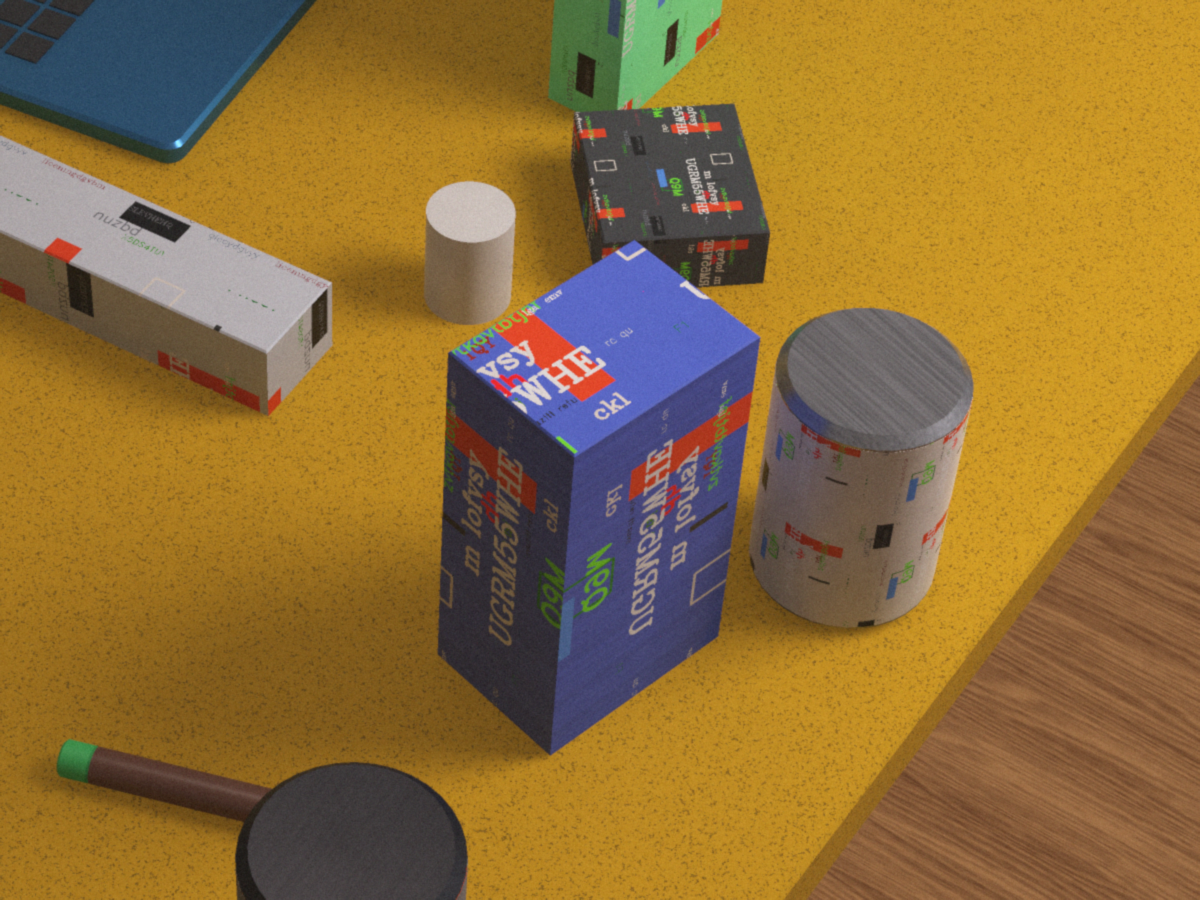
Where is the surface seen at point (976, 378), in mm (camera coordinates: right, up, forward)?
(159, 30, 1278)

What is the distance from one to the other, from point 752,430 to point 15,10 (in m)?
0.41

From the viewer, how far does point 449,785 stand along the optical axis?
111.7 cm

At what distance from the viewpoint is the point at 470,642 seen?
3.713 feet

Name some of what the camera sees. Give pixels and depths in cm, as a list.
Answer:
- box (591, 492): 103.0 cm

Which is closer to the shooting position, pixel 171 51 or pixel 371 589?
pixel 371 589

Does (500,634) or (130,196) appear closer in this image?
(500,634)

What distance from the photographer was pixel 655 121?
132.9 cm

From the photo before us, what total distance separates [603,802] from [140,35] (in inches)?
18.23

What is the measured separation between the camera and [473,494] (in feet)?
3.52

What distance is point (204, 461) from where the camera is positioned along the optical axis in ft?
4.00

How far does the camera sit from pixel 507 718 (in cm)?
114.0

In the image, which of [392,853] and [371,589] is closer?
[392,853]

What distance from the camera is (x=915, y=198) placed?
1.35 metres

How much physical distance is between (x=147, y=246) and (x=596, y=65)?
0.23 meters

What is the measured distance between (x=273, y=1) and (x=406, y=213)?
0.14m

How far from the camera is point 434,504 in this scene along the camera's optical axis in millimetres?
1211

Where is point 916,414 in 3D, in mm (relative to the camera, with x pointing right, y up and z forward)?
(116, 13, 1108)
